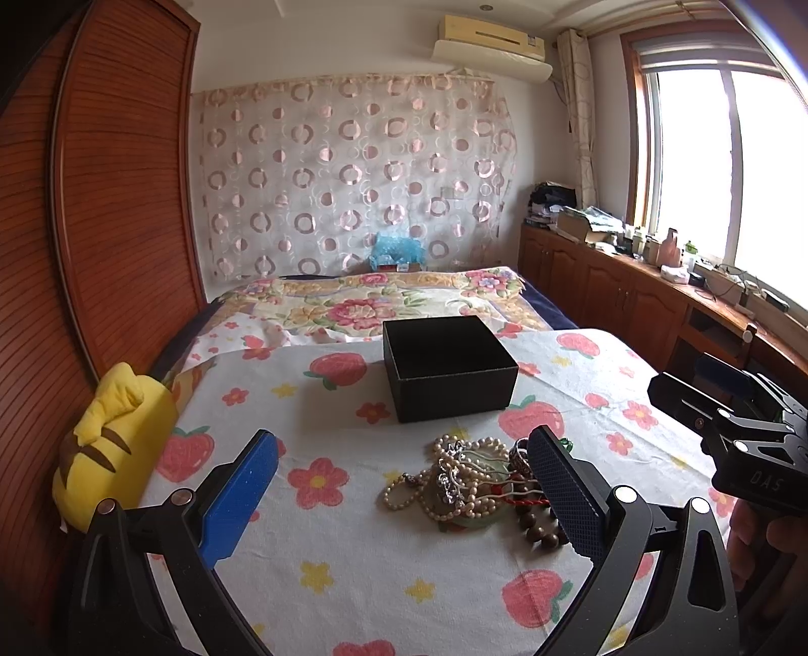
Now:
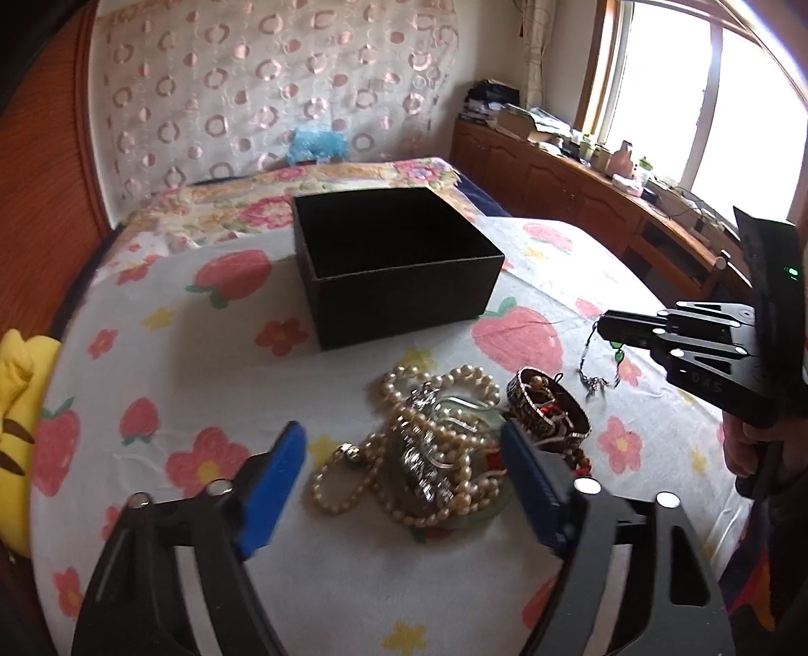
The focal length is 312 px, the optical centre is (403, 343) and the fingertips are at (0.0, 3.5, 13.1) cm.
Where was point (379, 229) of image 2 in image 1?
[444, 348]
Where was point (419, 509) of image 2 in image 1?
[444, 511]
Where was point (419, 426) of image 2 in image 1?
[449, 462]
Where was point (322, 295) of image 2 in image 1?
[403, 390]
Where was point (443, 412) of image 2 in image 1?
[467, 459]
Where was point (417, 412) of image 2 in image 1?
[450, 455]
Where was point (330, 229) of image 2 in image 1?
[408, 345]
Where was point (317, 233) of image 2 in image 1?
[400, 348]
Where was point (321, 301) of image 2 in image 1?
[402, 393]
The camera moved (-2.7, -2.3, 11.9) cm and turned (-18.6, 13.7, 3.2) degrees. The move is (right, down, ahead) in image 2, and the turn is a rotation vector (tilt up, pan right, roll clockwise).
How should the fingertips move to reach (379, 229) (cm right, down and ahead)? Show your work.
In image 1: (444, 348)
Lens distortion: too large to triangulate
Depth by eye ≈ 27.8 cm
Right of the camera ≈ -2.3 cm
Down from the camera ≈ -10.7 cm
Offset = (right, down, depth) − fingertips = (-2.3, -10.7, 27.8) − (0.0, 3.5, 13.1) = (-2.3, -14.2, 14.7) cm
Between the fingers? no
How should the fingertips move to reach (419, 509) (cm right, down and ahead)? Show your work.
In image 1: (444, 511)
Lens distortion: too large to triangulate
Depth by eye ≈ 13.1 cm
Right of the camera ≈ 0.8 cm
Down from the camera ≈ 7.8 cm
Offset = (right, down, depth) − fingertips = (0.8, 7.8, 13.1) − (0.0, 3.5, 13.1) = (0.8, 4.3, 0.0) cm
Between the fingers? no
